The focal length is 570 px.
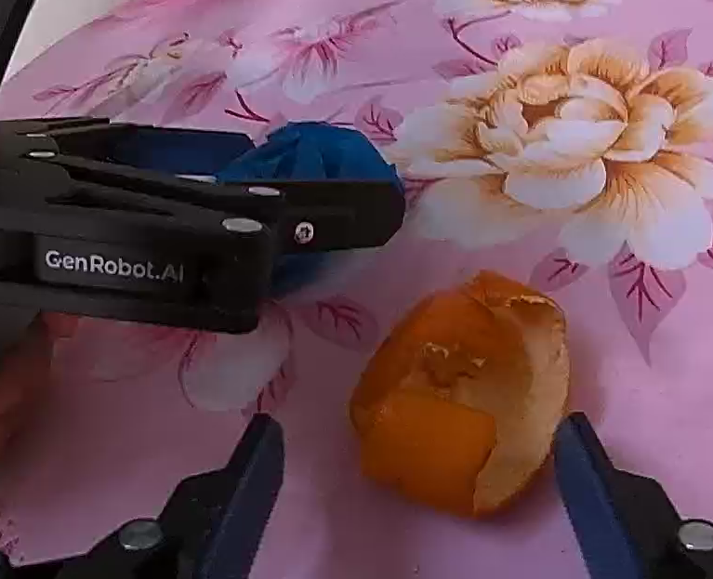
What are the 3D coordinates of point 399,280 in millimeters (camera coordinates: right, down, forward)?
(13, -3, 175)

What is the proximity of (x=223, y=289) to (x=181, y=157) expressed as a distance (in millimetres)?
130

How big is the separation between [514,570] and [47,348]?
0.472 ft

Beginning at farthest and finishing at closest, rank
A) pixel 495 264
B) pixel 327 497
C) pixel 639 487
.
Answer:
pixel 495 264
pixel 327 497
pixel 639 487

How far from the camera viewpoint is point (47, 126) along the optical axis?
0.600ft

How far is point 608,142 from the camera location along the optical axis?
192 mm

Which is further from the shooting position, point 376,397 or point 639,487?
point 376,397

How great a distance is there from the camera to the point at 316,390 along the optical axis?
15.4 cm

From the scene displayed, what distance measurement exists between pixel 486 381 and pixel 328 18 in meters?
0.269

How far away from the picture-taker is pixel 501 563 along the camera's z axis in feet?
0.368

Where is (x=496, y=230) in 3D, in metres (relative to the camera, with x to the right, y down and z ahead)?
(0.045, -0.019, 0.178)

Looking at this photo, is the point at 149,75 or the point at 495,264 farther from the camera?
the point at 149,75

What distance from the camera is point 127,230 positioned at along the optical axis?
9.6cm

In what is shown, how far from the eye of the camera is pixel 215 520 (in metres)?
0.083

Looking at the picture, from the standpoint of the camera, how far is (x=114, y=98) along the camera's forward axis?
0.309 m

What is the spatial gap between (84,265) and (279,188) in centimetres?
5.4

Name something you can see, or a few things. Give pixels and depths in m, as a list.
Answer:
- orange peel [468, 399]: 0.119 m
- wrapper [319, 157]: 0.181 m

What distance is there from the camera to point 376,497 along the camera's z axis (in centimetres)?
13.0
